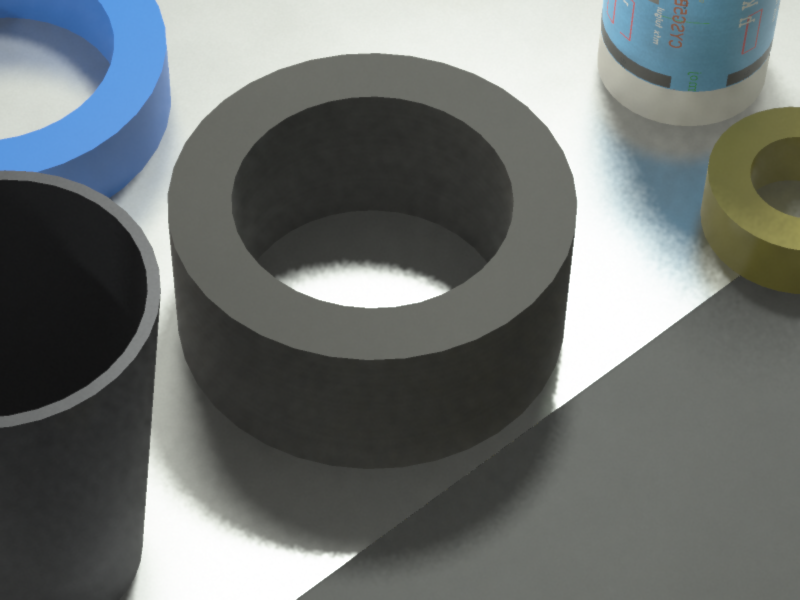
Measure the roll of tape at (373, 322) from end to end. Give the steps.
Actual size ≈ 12.0 cm
Endpoints: (373, 53), (373, 468)
Size in the image = 468 − 53 = 415 px
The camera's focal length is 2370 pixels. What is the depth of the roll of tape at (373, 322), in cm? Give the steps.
Depth = focal length × actual size ÷ size in the image = 2370 × 12.0 ÷ 415 = 68.5 cm
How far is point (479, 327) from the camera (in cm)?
61.0
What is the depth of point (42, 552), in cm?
56.8
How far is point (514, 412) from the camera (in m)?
0.648
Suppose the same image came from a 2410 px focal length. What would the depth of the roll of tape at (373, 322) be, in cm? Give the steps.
Depth = focal length × actual size ÷ size in the image = 2410 × 12.0 ÷ 415 = 69.7 cm
